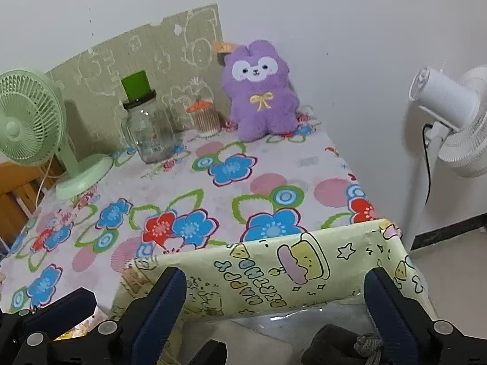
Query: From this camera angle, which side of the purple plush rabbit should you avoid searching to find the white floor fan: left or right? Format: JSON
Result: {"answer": "left"}
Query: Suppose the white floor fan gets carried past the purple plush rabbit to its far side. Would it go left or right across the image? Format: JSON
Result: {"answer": "left"}
